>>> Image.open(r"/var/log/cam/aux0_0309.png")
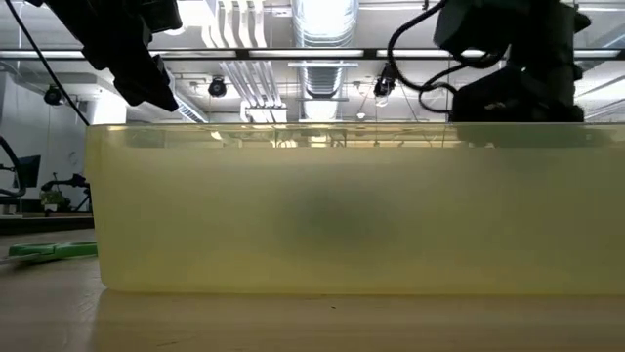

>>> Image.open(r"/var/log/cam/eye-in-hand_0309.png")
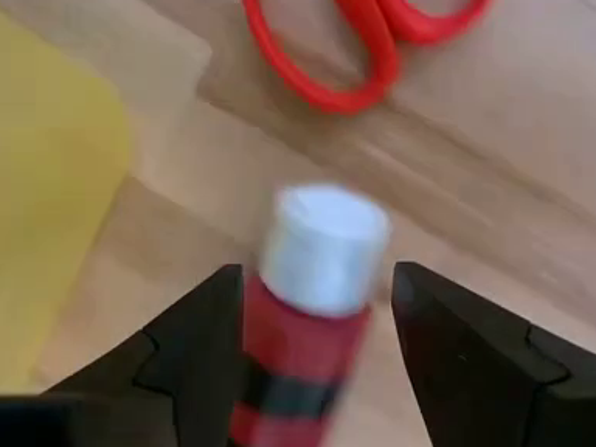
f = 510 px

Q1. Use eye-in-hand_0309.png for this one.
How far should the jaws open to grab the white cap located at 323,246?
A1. 0.032 m.

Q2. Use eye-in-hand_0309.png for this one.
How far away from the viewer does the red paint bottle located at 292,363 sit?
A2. 0.132 m.

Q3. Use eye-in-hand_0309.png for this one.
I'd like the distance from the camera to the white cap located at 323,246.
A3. 0.126 m.

